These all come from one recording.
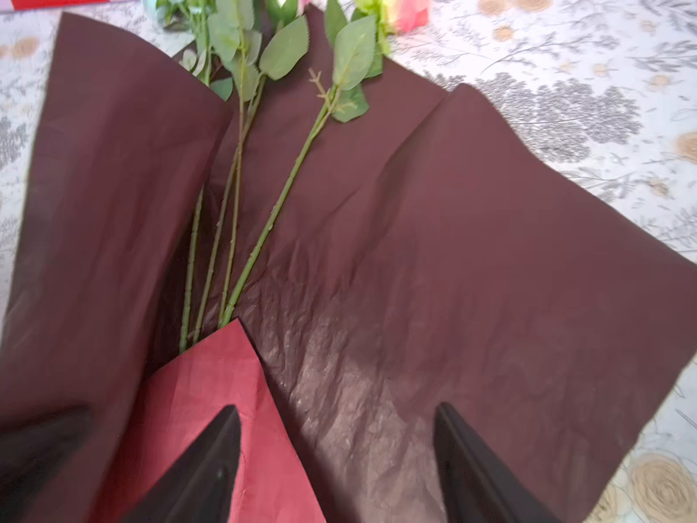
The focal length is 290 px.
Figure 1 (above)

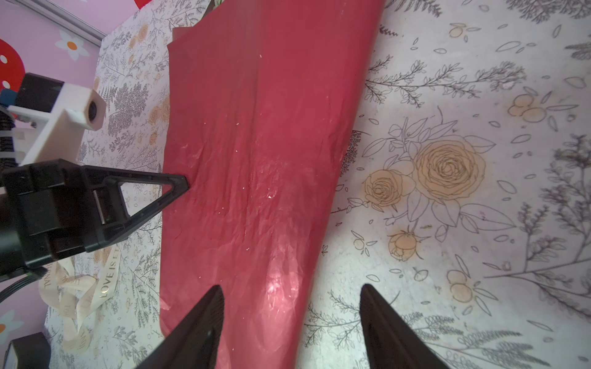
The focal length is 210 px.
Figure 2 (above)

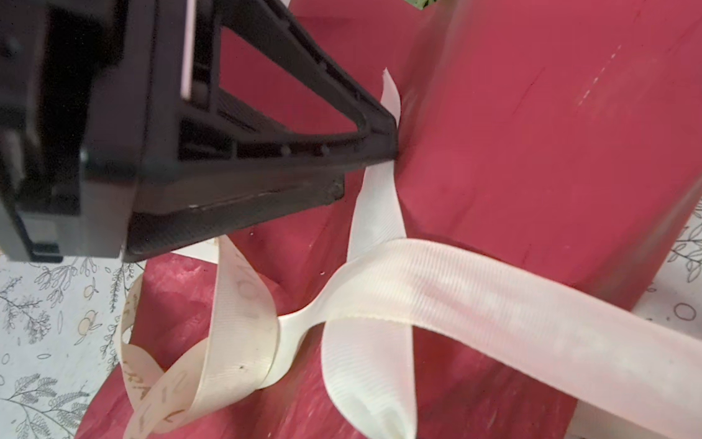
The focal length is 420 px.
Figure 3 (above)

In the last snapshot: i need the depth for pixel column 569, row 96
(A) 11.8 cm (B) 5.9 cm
A

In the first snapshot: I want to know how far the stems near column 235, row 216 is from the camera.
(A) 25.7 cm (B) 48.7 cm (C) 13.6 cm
A

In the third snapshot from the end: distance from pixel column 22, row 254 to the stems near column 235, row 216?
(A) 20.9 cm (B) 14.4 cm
B

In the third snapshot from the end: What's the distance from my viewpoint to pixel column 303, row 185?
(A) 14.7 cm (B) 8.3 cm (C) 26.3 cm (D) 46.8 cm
C

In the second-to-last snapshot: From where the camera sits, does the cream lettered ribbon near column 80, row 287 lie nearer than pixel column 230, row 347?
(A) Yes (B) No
B

